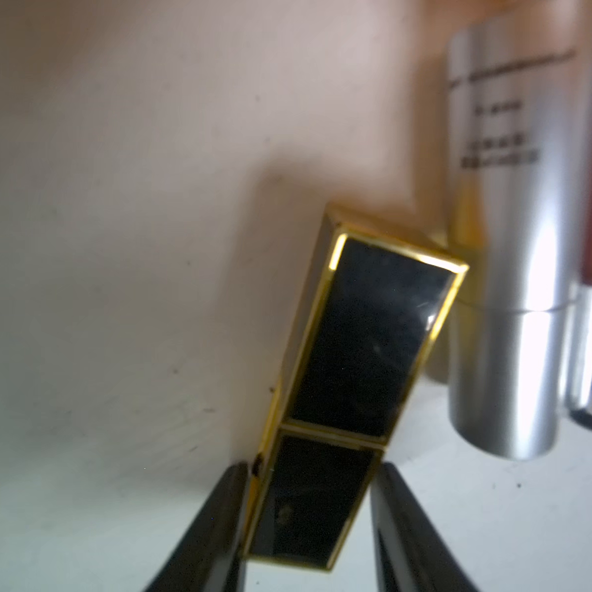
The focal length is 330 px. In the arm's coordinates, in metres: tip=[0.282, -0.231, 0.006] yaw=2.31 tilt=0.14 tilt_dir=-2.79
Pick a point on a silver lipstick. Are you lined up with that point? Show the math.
Silver lipstick: pixel (530, 138)
Where the gripper would land: (319, 479)
Gap right in the image ≈ 0.030 m
Gap up in the image ≈ 0.084 m
Image right, in the arm's axes = (cos(yaw), sin(yaw)) = (cos(2.31), sin(2.31)) = (-0.674, 0.739)
Image up, in the arm's axes = (-sin(yaw), cos(yaw)) = (-0.739, -0.674)
Move = gap right * image right + gap up * image up = 0.030 * (-0.674, 0.739) + 0.084 * (-0.739, -0.674) = (-0.082, -0.034) m
Target = tip + move = (0.282, -0.231) + (-0.082, -0.034) = (0.200, -0.265) m
Length of the move = sqrt((-0.082)^2 + (-0.034)^2) = 0.089 m
Lined up (within 0.02 m)? 0.089 >= 0.02, so no
